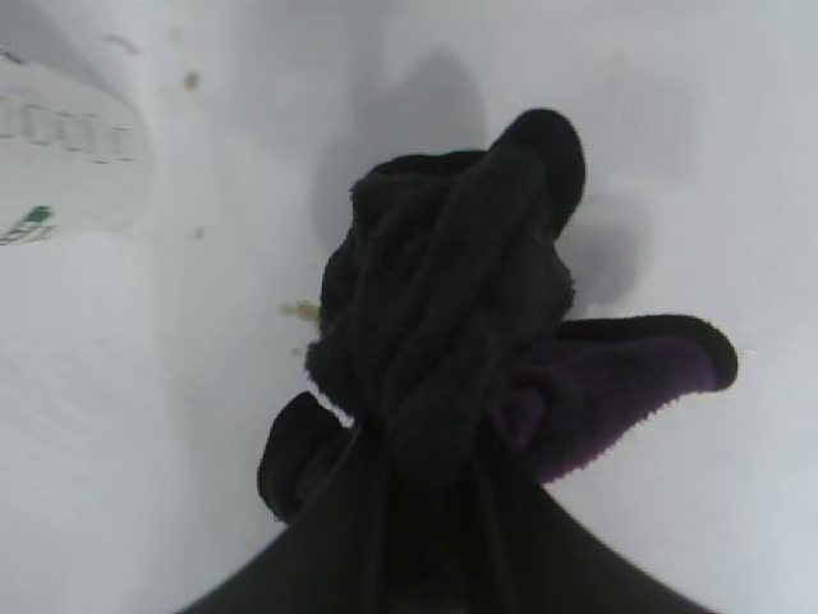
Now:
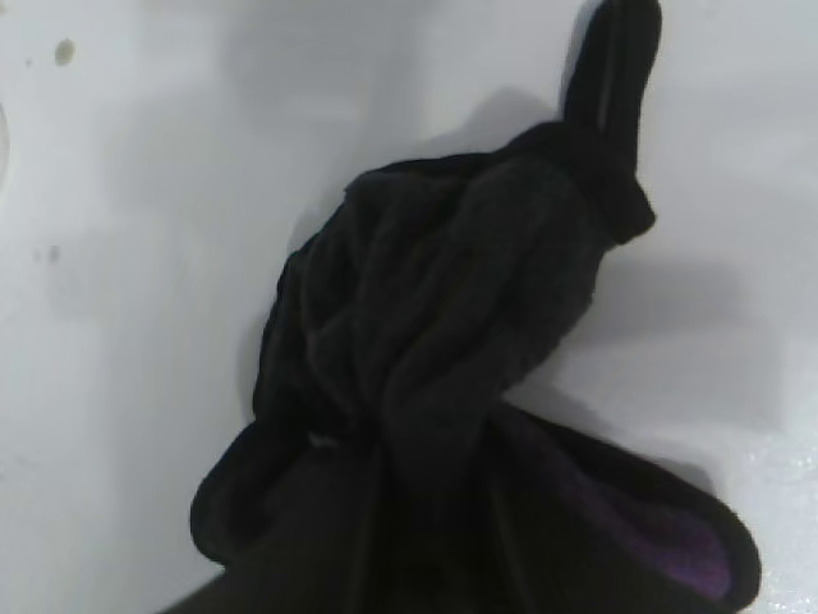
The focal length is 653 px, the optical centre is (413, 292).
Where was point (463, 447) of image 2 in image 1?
on the gripper
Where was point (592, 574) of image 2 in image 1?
on the gripper
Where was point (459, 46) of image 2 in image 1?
[497, 51]
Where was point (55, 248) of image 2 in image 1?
[201, 230]
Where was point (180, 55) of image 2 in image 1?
[289, 77]
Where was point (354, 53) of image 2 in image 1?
[420, 63]
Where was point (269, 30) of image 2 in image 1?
[354, 52]
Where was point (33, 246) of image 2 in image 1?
[184, 230]
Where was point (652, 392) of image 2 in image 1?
[658, 287]
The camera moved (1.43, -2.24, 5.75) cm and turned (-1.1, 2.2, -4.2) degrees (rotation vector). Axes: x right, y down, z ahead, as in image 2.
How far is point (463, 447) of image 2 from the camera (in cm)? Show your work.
Match in image 1: it moves with the camera, so can't triangulate
Estimated depth ≈ 10.3 cm
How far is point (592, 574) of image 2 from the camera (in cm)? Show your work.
Match in image 1: it moves with the camera, so can't triangulate
Estimated depth ≈ 7.0 cm
